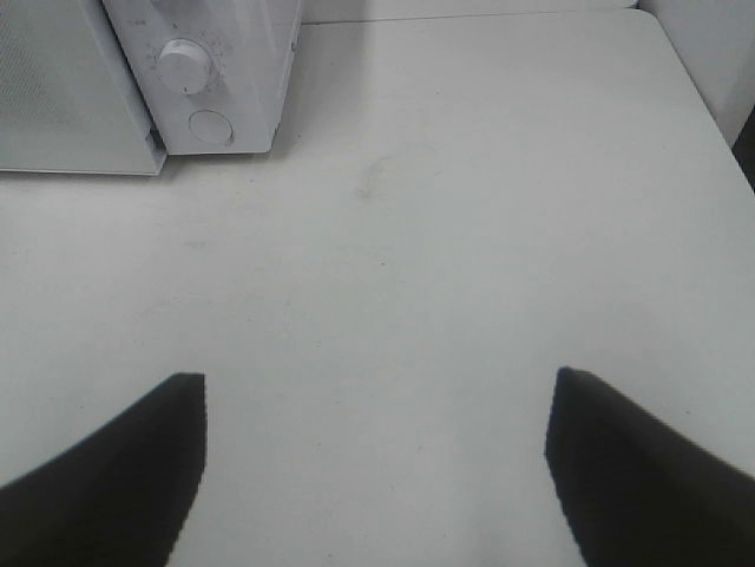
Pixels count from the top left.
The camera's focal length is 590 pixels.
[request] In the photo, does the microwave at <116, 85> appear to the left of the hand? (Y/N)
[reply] Y
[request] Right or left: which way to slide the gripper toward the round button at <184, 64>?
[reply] left
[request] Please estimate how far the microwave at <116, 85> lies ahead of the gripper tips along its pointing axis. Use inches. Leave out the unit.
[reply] 15.2
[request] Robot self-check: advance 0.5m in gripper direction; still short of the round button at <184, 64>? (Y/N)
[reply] N
